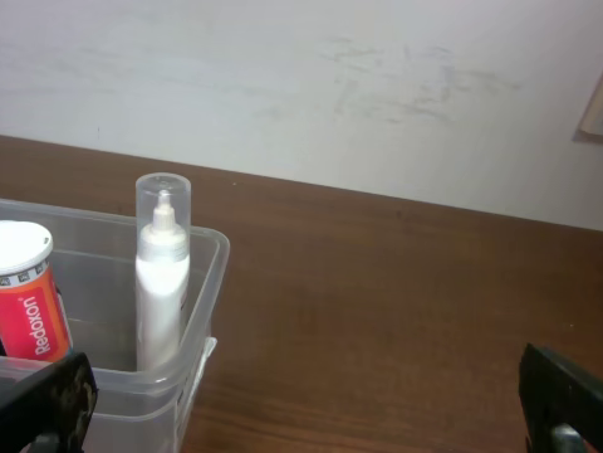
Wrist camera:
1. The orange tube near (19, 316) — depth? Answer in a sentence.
The camera sees the orange tube near (19, 316) at a depth of 18 cm.
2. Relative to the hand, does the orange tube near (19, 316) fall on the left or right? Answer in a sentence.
To reach the orange tube near (19, 316), the hand has to go left.
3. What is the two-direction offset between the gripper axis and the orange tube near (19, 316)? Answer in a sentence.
The in-plane displacement from the gripper axis to the orange tube near (19, 316) amounts to 12 cm left and 4 cm down.
